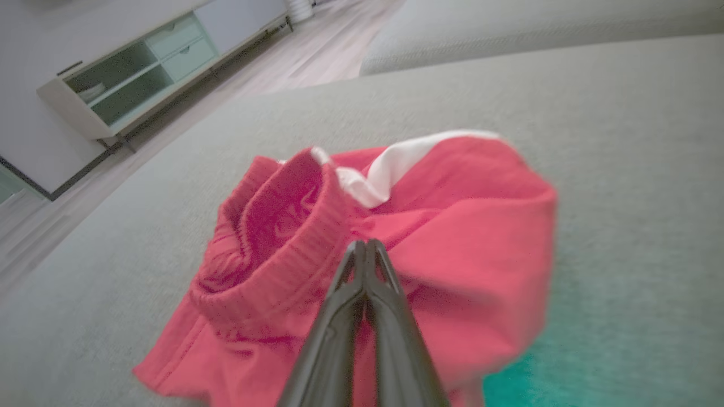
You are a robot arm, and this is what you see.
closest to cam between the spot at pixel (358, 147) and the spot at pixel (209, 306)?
The spot at pixel (209, 306).
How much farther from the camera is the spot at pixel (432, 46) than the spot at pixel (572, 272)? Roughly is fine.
34 cm.
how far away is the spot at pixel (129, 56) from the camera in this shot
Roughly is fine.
166 cm.
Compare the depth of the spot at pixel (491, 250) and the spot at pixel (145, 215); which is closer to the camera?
The spot at pixel (491, 250).
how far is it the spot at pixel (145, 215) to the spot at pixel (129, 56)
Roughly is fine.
212 cm.
